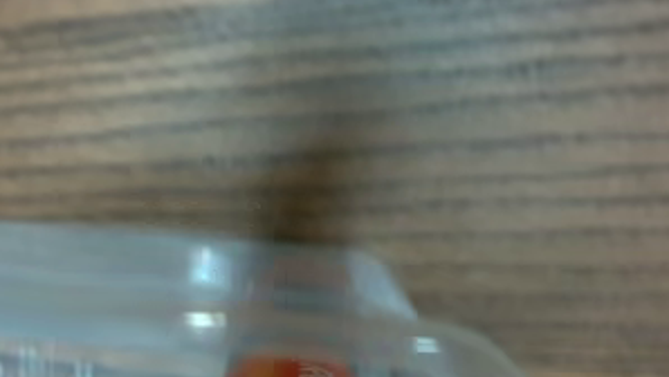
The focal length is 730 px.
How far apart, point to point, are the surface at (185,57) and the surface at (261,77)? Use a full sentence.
The 3D distance between the surface at (185,57) and the surface at (261,77) comes to 0.022 m.
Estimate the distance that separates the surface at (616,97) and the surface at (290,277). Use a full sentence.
From the surface at (616,97) to the surface at (290,277) it is 0.100 m.
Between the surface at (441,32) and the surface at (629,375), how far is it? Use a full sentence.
A straight line from the surface at (629,375) to the surface at (441,32) would be 0.110 m long.
